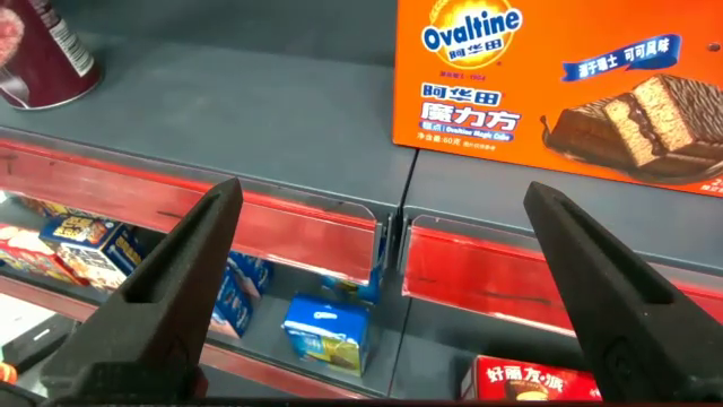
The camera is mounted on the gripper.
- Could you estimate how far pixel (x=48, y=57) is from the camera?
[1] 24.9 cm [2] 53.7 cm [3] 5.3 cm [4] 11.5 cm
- [1] 24.9 cm
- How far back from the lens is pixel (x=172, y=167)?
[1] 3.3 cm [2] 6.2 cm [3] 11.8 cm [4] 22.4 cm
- [4] 22.4 cm
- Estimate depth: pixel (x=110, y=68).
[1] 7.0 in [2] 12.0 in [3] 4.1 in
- [2] 12.0 in
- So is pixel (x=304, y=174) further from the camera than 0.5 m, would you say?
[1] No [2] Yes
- [1] No
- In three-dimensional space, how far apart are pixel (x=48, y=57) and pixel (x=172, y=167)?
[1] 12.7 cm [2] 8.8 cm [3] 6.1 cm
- [1] 12.7 cm
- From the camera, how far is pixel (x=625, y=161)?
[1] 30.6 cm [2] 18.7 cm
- [2] 18.7 cm
